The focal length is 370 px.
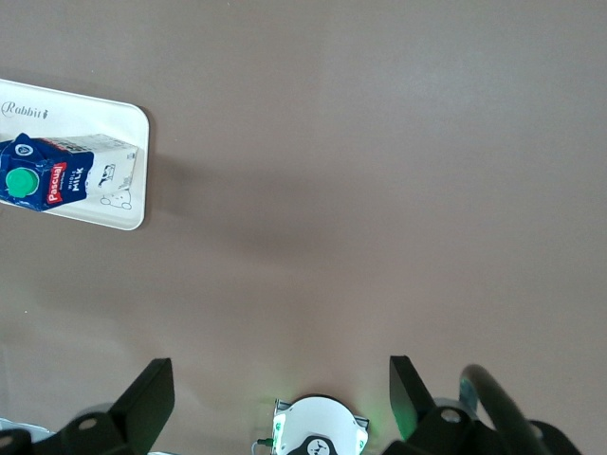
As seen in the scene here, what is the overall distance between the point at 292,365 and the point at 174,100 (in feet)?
1.705

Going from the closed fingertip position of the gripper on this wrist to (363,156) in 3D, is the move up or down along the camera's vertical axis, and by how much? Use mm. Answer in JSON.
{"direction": "up", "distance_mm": 173}

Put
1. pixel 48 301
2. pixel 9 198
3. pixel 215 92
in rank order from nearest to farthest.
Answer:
pixel 9 198 < pixel 215 92 < pixel 48 301

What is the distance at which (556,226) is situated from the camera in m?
0.568

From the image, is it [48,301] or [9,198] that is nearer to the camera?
[9,198]

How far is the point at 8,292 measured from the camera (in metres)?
0.745

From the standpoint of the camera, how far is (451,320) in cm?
63.4

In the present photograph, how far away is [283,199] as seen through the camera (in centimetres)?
61.5

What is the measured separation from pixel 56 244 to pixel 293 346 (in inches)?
19.46

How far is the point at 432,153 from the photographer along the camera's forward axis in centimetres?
56.3

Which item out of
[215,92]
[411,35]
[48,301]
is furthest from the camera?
[48,301]

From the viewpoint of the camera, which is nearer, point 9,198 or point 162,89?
point 9,198

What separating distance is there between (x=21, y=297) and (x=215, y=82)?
599 millimetres

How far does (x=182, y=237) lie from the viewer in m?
0.658

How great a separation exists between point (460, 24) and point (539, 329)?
0.504m

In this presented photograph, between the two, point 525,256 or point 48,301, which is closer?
point 525,256

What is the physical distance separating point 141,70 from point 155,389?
1.939 ft

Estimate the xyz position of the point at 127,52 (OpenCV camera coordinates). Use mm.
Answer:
(-285, -283, 582)

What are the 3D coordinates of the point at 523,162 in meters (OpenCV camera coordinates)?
(0.328, -0.100, 0.550)

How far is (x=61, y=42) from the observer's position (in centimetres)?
59.1

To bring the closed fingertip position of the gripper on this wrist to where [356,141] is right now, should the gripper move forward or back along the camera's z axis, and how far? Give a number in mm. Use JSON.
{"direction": "forward", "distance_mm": 410}

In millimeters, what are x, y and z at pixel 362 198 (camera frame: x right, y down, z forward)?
(92, -49, 597)

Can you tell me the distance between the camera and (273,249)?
642 mm

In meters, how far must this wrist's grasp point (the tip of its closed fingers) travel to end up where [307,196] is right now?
0.459

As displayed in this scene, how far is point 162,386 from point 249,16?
0.555 m

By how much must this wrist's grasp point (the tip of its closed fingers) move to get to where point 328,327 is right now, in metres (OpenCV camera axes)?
(0.052, 0.120, 0.506)

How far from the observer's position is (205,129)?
0.599 metres
